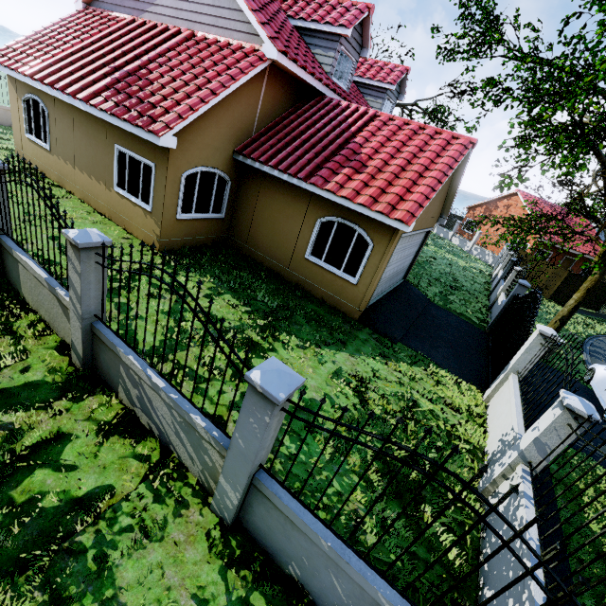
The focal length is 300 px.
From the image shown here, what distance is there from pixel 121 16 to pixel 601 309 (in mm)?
39307

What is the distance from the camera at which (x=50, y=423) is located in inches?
163

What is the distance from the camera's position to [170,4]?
1062 centimetres

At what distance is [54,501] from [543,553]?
566 centimetres

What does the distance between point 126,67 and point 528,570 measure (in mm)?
13720

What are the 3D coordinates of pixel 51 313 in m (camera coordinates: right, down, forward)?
(-4.49, 0.19, 5.41)

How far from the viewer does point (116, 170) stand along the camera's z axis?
31.8 ft

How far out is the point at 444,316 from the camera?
12750 millimetres

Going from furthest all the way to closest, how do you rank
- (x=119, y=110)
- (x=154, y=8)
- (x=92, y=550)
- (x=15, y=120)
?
1. (x=15, y=120)
2. (x=154, y=8)
3. (x=119, y=110)
4. (x=92, y=550)

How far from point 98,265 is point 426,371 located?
8028 mm

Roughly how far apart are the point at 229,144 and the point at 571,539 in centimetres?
1249

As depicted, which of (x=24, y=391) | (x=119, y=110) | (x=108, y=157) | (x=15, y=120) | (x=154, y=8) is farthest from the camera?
(x=15, y=120)

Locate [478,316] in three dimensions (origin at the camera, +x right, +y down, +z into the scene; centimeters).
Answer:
(795, 62, 1371)

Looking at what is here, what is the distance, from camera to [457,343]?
10.9m

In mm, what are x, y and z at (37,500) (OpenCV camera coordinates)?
(-2988, 2221, 3408)

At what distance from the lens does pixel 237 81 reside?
336 inches

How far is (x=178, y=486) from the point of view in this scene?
13.1ft

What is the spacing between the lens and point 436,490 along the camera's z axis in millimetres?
5254

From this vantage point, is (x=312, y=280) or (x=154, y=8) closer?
(x=312, y=280)

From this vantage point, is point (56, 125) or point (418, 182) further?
point (56, 125)

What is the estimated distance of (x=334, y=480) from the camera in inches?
188

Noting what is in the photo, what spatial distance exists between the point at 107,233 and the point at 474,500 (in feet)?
38.2

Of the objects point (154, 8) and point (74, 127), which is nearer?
point (74, 127)
